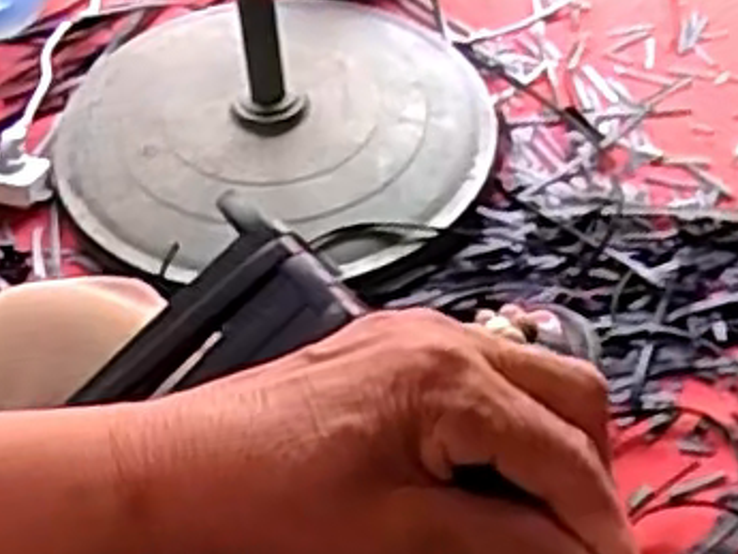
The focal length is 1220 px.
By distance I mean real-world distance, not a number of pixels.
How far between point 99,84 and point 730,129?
2.196 feet

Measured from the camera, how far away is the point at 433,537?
32.1 cm

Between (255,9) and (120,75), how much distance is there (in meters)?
0.252

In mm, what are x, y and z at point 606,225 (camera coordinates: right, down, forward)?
(220, -49, 1166)

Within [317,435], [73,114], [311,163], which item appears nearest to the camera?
[317,435]

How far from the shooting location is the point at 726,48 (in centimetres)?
139.0

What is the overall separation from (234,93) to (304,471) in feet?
3.081

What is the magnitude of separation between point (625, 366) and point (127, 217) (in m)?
0.482

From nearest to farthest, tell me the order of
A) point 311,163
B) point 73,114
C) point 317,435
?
point 317,435
point 311,163
point 73,114

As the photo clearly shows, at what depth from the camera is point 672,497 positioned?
969mm

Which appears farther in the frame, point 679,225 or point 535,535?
point 679,225

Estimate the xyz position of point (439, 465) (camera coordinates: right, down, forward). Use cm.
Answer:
(1.8, 4.8, 31.8)

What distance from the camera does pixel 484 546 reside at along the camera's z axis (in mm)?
325

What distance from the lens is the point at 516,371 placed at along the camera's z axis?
0.344m

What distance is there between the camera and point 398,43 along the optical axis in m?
1.336

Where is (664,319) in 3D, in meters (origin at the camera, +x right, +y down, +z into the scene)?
(0.254, 0.036, 1.087)

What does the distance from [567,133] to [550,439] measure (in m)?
0.983

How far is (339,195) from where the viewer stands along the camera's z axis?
115.3cm

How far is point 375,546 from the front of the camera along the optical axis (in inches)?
12.62

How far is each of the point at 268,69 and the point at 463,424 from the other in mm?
916

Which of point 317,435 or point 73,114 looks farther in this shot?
point 73,114

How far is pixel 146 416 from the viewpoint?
1.107 ft

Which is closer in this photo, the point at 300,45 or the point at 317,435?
the point at 317,435
